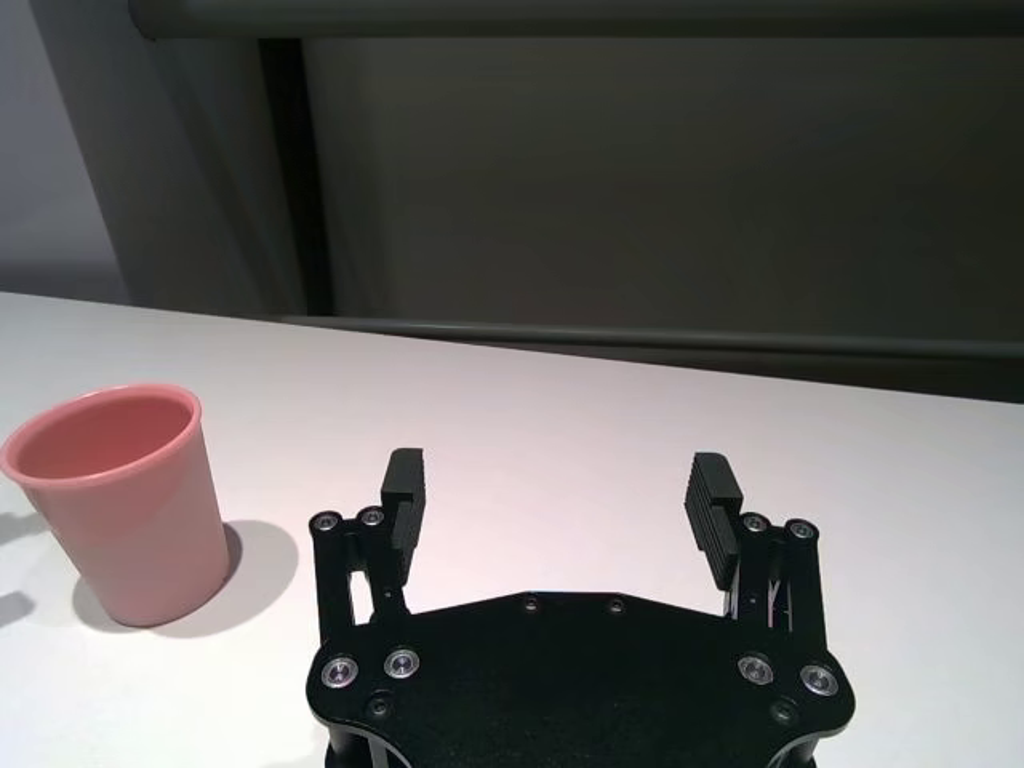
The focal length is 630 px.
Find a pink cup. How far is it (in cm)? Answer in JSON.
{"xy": [151, 511], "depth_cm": 23.5}
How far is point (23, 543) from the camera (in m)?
0.307
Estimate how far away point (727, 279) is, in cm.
91.2
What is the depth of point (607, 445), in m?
0.376
